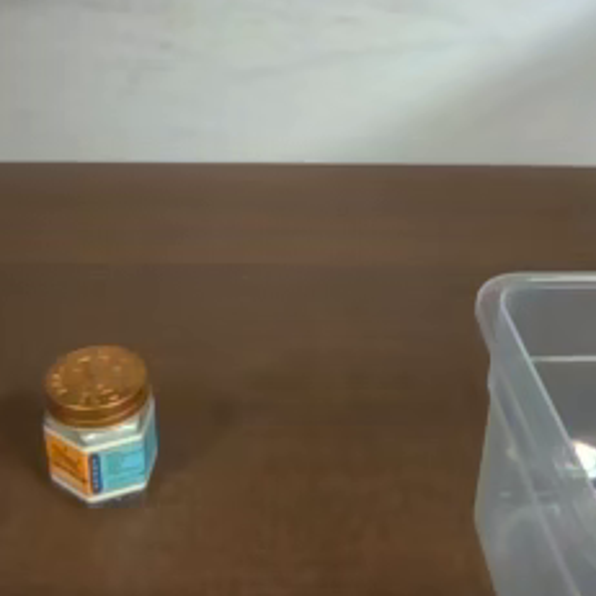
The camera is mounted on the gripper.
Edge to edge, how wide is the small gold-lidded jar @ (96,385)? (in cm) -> About 4.3 cm across.
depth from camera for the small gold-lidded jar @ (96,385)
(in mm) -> The small gold-lidded jar @ (96,385) sits about 324 mm away.
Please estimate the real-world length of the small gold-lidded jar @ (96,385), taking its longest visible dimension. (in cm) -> Maybe 6.1 cm.
